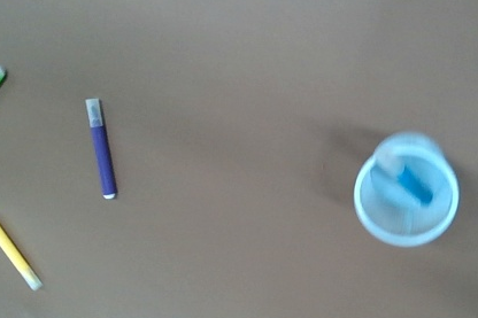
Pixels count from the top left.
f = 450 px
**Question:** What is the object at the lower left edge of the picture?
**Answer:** It is a yellow marker, partly cut off by the edge of the picture.

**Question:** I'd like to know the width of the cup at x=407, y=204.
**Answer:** 3.7 inches.

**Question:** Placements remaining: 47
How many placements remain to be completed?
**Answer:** There are 47 placements remaining.

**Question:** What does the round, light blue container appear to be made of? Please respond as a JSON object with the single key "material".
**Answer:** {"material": "plastic"}

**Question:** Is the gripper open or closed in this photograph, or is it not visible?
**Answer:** The gripper is not visible.

